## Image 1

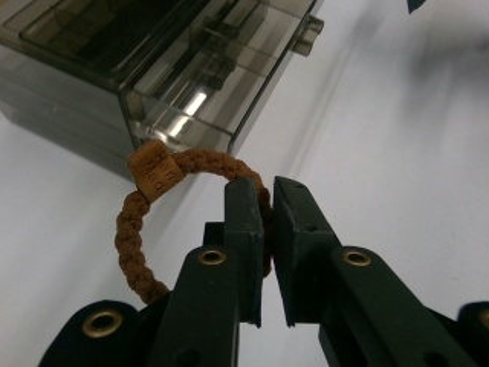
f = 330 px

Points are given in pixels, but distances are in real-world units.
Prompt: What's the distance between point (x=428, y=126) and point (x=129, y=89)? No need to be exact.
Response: 11 inches

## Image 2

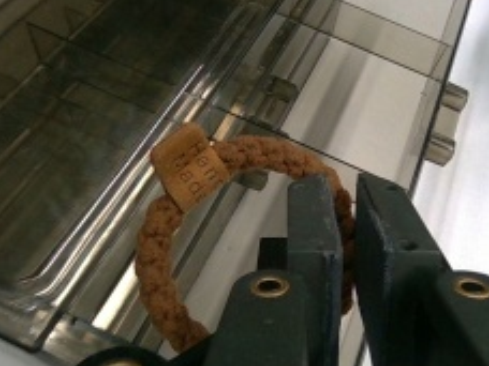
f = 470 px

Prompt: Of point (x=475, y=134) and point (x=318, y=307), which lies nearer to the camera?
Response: point (x=318, y=307)

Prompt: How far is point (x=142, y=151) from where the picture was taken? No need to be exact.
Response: 4 inches

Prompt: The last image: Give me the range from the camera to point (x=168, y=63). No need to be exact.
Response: 11 inches

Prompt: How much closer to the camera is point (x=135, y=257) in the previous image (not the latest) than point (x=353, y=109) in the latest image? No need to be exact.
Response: 7 inches

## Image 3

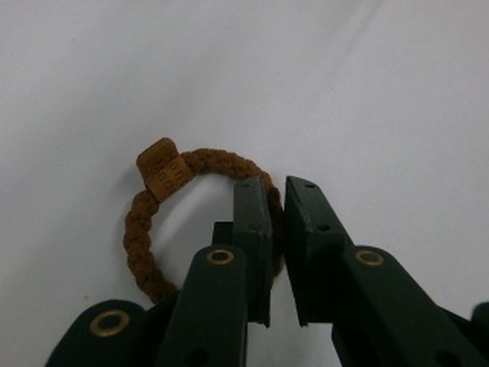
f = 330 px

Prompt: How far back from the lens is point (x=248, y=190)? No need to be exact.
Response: 4 inches

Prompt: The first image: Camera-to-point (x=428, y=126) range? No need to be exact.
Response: 13 inches

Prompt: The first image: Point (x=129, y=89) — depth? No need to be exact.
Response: 7 inches

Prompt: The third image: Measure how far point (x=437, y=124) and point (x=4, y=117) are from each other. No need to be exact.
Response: 7 inches

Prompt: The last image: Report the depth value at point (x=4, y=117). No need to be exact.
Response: 5 inches

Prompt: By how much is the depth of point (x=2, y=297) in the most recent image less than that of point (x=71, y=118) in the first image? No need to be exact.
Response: 4 inches

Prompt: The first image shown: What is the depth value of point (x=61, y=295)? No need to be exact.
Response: 8 inches

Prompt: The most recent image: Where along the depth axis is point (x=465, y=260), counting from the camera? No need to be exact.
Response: 5 inches

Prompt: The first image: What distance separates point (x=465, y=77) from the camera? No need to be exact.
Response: 14 inches

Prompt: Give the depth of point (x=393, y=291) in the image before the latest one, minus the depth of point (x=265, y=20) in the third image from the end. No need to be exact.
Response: -11 inches

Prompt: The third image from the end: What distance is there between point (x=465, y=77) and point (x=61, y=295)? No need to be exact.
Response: 17 inches

